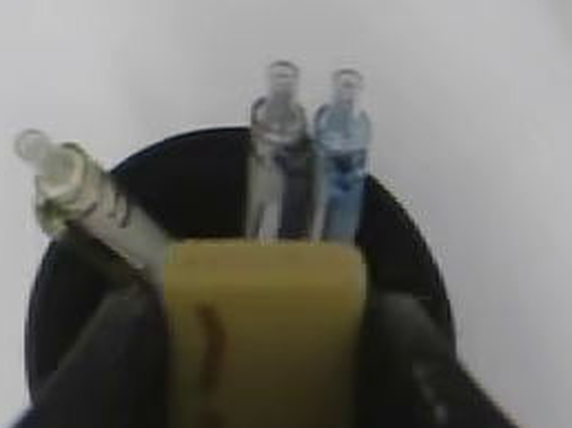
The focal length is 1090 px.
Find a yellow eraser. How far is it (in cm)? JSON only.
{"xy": [262, 316], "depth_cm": 10.9}
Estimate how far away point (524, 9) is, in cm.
34.0
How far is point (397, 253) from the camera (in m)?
0.224
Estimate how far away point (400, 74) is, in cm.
33.2
